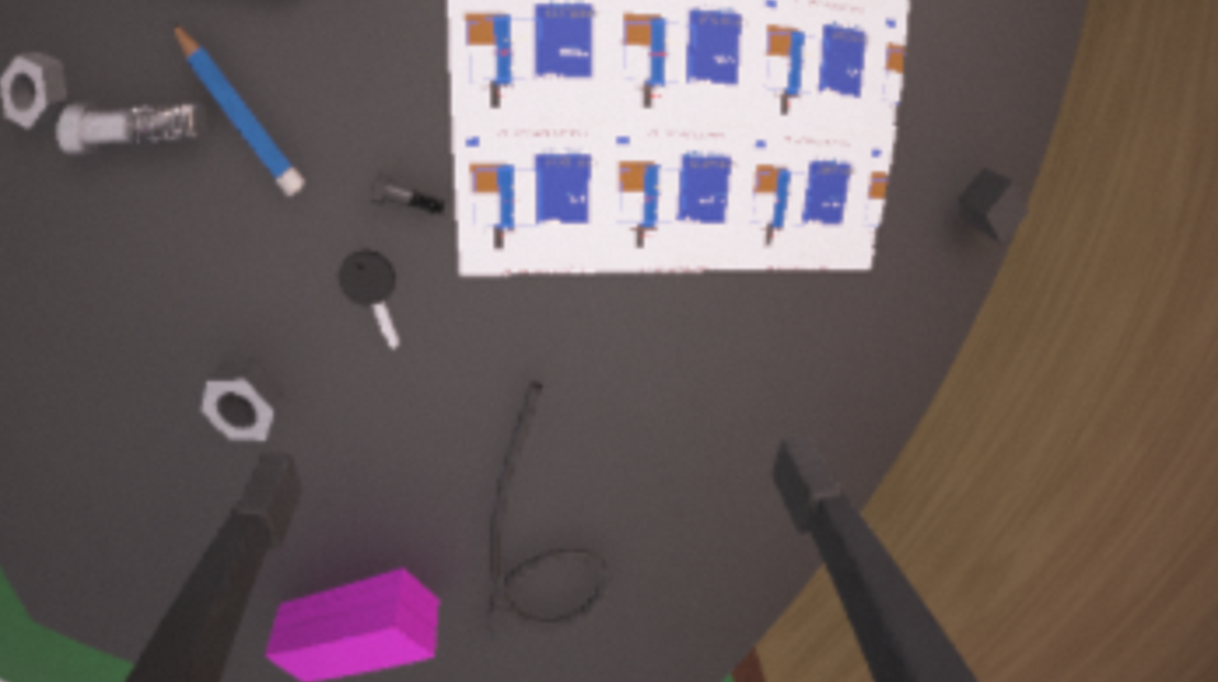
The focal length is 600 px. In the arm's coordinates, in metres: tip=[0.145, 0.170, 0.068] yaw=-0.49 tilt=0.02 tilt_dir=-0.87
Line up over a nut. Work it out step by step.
Nut: at (236, 410)
Going straight down, the gripper lands at: (520, 206)
Error right in the picture ≈ -0.159 m
Error up in the picture ≈ -0.103 m
Picture right, in the arm's axes = (cos(yaw), sin(yaw)) = (cos(-0.49), sin(-0.49)) = (0.882, -0.471)
Picture up, in the arm's axes = (-sin(yaw), cos(yaw)) = (0.471, 0.882)
Move = error right × picture right + error up × picture up = -0.159 × (0.882, -0.471) + (-0.103) × (0.471, 0.882) = (-0.189, -0.016) m
New position = tip + move = (0.145, 0.170) + (-0.189, -0.016) = (-0.044, 0.154) m
Distance to move = √((-0.189)² + (-0.016)²) = 0.190 m
Already lined up (within 0.02 m)? 0.190 ≥ 0.02, so no
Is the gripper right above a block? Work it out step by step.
Block: at (992, 204)
Going straight down, the gripper lands at: (520, 206)
Error right in the picture ≈ 0.240 m
Error up in the picture ≈ 0.010 m
Picture right, in the arm's axes = (cos(yaw), sin(yaw)) = (cos(-0.49), sin(-0.49)) = (0.882, -0.471)
Picture up, in the arm's axes = (-sin(yaw), cos(yaw)) = (0.471, 0.882)
Move = error right × picture right + error up × picture up = 0.240 × (0.882, -0.471) + 0.010 × (0.471, 0.882) = (0.216, -0.104) m
New position = tip + move = (0.145, 0.170) + (0.216, -0.104) = (0.361, 0.066) m
Distance to move = √(0.216² + (-0.104)²) = 0.240 m
Lined up (within 0.02 m)? 0.240 ≥ 0.02, so no
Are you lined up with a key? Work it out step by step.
Key: at (369, 285)
Going straight down, the gripper lands at: (520, 206)
Error right in the picture ≈ -0.072 m
Error up in the picture ≈ -0.034 m
Picture right, in the arm's axes = (cos(yaw), sin(yaw)) = (cos(-0.49), sin(-0.49)) = (0.882, -0.471)
Picture up, in the arm's axes = (-sin(yaw), cos(yaw)) = (0.471, 0.882)
Move = error right × picture right + error up × picture up = -0.072 × (0.882, -0.471) + (-0.034) × (0.471, 0.882) = (-0.080, 0.004) m
New position = tip + move = (0.145, 0.170) + (-0.080, 0.004) = (0.065, 0.174) m
Distance to move = √((-0.080)² + 0.004²) = 0.080 m
Lined up (within 0.02 m)? 0.080 ≥ 0.02, so no
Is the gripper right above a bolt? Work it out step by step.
Bolt: at (404, 194)
Going straight down, the gripper lands at: (520, 206)
Error right in the picture ≈ -0.049 m
Error up in the picture ≈ 0.011 m
Picture right, in the arm's axes = (cos(yaw), sin(yaw)) = (cos(-0.49), sin(-0.49)) = (0.882, -0.471)
Picture up, in the arm's axes = (-sin(yaw), cos(yaw)) = (0.471, 0.882)
Move = error right × picture right + error up × picture up = -0.049 × (0.882, -0.471) + 0.011 × (0.471, 0.882) = (-0.038, 0.033) m
New position = tip + move = (0.145, 0.170) + (-0.038, 0.033) = (0.107, 0.203) m
Distance to move = √((-0.038)² + 0.033²) = 0.050 m
Lined up (within 0.02 m)? 0.050 ≥ 0.02, so no
